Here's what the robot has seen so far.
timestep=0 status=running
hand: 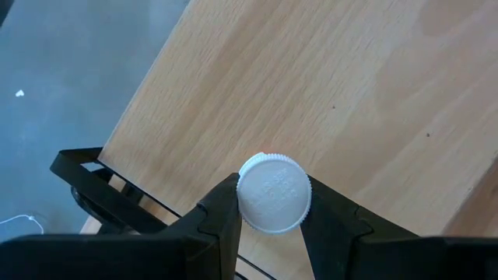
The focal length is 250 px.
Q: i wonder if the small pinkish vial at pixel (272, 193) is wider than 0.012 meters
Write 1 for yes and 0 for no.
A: 1
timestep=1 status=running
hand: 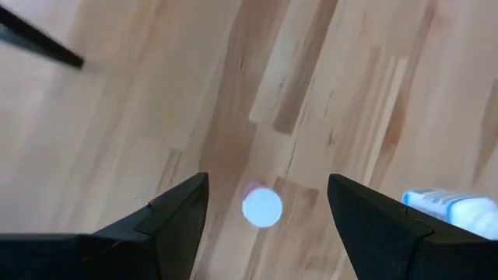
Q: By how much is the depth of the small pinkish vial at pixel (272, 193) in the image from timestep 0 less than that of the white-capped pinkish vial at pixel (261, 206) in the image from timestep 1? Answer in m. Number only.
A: 0.087
